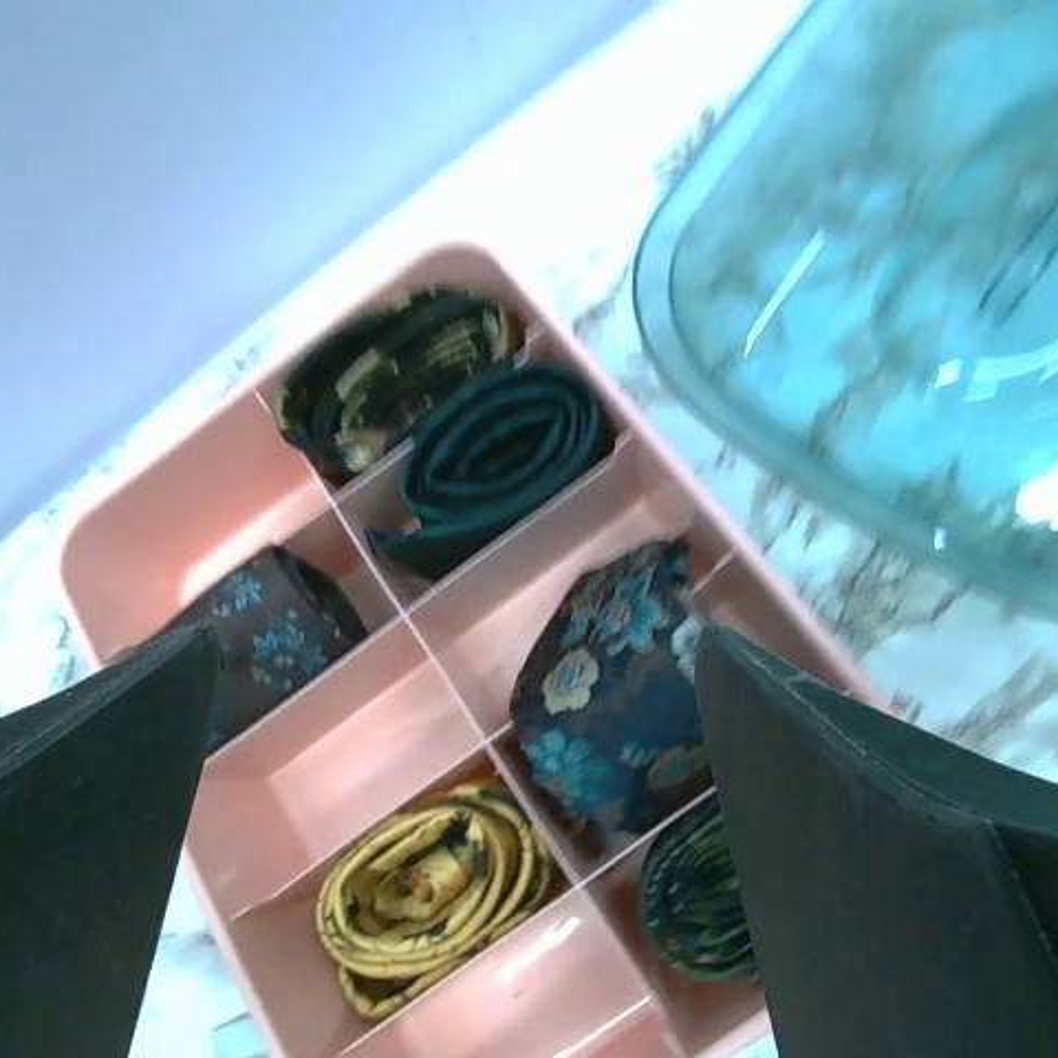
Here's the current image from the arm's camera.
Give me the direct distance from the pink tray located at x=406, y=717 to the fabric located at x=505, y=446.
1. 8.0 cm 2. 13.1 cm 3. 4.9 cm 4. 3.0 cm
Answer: 2
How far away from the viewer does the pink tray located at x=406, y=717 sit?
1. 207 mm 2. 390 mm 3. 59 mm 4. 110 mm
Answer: 2
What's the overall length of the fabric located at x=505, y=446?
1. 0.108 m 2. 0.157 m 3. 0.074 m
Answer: 1
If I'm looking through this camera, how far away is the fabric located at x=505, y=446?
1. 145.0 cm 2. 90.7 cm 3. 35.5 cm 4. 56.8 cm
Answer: 3
